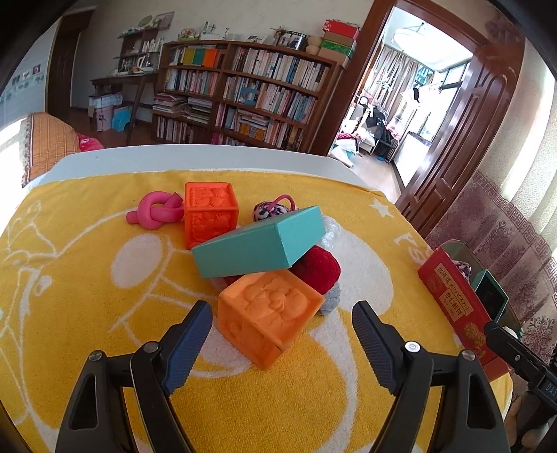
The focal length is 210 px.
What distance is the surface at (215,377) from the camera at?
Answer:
About 13 cm.
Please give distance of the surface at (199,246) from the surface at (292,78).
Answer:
About 152 cm.
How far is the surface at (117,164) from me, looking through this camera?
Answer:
About 29 cm.
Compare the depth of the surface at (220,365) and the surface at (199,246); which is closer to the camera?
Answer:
The surface at (220,365).
